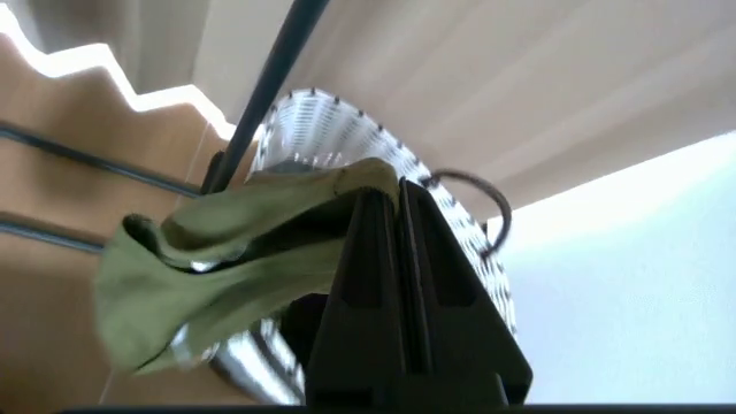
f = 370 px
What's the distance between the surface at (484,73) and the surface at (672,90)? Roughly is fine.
312 mm or so.

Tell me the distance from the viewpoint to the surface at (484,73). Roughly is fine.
The surface at (484,73) sits about 640 mm away.

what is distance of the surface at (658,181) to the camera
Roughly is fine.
About 753 mm from the camera.

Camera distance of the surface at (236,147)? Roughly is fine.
About 432 mm.

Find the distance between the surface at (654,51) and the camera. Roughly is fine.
That's 561 mm.

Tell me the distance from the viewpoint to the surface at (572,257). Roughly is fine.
Estimated at 850 mm.

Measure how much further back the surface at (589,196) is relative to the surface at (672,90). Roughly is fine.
Around 247 mm deeper.

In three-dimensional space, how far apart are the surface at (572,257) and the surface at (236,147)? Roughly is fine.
About 770 mm, straight-line.

